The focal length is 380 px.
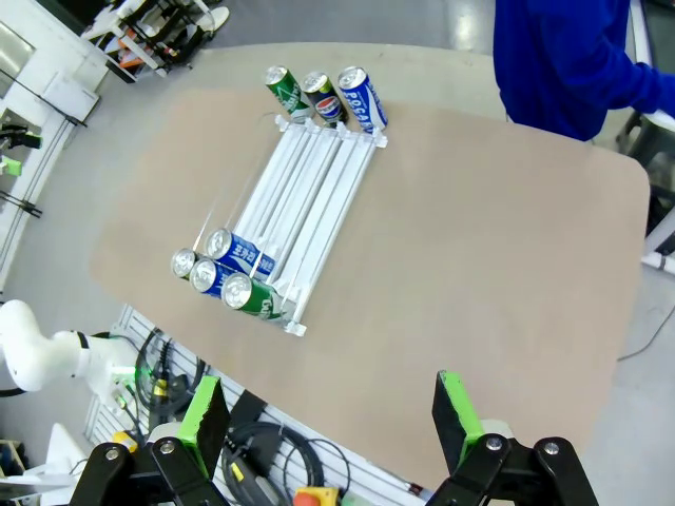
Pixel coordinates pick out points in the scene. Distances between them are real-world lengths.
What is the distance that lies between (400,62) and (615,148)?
3.849ft

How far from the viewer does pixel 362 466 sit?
655mm

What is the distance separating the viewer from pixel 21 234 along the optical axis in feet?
9.87

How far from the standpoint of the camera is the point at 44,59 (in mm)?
2585

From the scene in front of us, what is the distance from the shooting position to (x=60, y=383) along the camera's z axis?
211.6 cm

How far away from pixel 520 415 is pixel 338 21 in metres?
2.45

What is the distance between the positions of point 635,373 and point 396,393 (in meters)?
1.16

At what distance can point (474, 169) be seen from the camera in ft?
1.95

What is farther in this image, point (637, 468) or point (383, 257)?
point (637, 468)

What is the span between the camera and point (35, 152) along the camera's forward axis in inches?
113.80

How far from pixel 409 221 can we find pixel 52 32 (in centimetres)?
413.4

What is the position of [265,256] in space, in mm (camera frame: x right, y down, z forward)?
(-123, -9, 641)

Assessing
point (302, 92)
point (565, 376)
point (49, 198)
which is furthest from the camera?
point (49, 198)

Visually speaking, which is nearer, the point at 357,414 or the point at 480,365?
the point at 480,365

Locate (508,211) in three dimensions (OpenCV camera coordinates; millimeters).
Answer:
(264, -79, 553)

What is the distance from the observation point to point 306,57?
212.0cm

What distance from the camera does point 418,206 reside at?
613 mm

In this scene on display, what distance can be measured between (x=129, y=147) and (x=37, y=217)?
1.50 meters

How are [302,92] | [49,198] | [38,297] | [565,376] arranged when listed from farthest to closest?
[49,198] → [38,297] → [302,92] → [565,376]

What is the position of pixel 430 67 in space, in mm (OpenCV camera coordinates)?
(475, -997, 1767)

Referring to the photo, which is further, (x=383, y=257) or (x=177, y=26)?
(x=177, y=26)

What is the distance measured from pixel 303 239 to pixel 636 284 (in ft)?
1.80

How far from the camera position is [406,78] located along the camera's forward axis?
1.80 m
